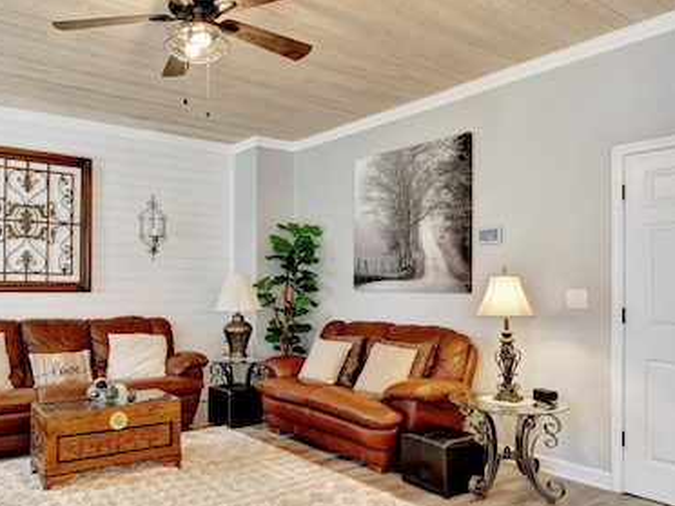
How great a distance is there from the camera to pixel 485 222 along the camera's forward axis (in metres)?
4.53

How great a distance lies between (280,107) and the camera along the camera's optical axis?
5.00 metres

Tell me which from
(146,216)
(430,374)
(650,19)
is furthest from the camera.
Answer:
(146,216)

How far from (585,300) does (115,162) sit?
170 inches

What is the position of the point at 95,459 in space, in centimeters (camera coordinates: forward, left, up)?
(327, 153, -131)

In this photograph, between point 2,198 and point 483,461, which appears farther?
point 2,198

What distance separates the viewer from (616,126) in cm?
387

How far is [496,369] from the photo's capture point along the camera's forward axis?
443 centimetres

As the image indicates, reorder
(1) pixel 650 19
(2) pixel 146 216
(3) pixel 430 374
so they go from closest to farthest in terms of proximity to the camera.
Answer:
(1) pixel 650 19 < (3) pixel 430 374 < (2) pixel 146 216

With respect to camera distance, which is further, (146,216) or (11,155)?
(146,216)

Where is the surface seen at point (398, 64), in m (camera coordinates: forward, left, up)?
(4.15, -0.41, 1.36)

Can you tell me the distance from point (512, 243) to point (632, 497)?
178 cm

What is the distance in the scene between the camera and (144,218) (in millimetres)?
5552

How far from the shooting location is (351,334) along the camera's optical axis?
5.06 metres

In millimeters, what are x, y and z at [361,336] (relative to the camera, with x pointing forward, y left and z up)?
(4916, -193, -735)

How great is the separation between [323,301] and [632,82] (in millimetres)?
3304

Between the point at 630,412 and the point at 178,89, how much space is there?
391 cm

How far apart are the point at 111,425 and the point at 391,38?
3070 millimetres

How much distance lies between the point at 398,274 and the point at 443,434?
1.81 m

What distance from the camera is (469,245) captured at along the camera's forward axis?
4.62 metres

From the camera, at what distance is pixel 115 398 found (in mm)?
3499

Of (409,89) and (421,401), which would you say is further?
(409,89)

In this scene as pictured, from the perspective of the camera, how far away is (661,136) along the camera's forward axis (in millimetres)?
3675
